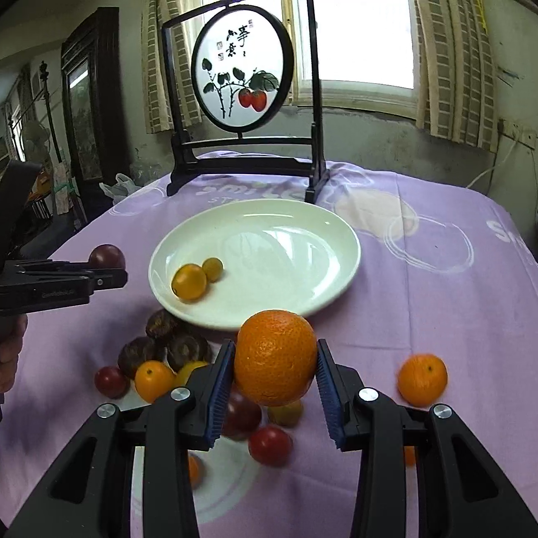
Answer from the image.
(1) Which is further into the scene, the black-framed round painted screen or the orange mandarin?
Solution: The black-framed round painted screen.
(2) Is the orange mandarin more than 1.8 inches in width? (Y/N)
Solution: N.
